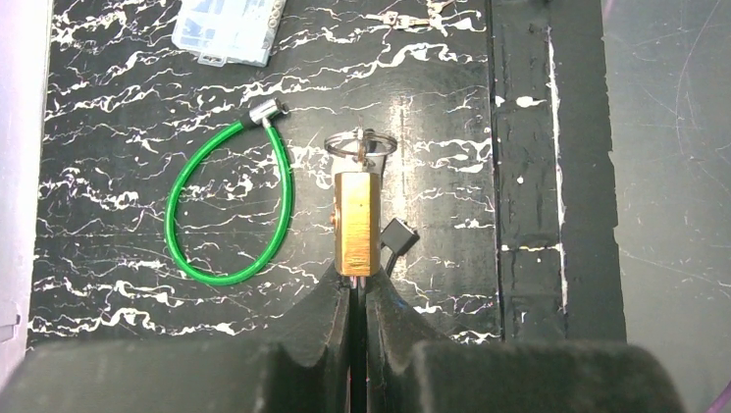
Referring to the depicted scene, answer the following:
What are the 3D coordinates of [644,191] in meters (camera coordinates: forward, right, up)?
(0.437, 0.289, 0.015)

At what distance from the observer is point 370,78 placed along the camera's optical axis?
53.9 cm

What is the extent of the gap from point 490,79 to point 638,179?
0.192 metres

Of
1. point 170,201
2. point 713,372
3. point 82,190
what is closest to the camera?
point 713,372

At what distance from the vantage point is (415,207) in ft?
1.648

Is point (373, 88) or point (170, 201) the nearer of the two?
point (373, 88)

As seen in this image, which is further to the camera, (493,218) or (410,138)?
(410,138)

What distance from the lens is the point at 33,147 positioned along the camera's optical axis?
26.98 inches

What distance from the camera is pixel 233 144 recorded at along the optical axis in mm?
584

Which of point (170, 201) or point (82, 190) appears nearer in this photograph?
point (170, 201)

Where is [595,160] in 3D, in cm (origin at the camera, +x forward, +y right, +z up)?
(45.4, 24.6, 4.9)

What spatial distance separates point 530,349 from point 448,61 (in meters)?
0.523

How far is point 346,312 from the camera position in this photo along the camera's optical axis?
0.319 ft

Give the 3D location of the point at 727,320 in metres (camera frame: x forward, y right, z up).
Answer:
(0.403, 0.349, -0.110)

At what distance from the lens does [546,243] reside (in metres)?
0.458

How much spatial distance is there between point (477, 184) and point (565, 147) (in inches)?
4.01

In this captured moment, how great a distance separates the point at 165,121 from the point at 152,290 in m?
0.246

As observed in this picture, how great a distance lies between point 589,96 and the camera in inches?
18.26

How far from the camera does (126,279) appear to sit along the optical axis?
0.606 m

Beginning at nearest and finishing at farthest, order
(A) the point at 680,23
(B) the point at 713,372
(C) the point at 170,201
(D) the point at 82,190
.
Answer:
(B) the point at 713,372
(A) the point at 680,23
(C) the point at 170,201
(D) the point at 82,190

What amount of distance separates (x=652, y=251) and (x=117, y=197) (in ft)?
2.282

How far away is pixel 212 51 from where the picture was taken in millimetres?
580

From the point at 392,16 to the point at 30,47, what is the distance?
24.12 inches
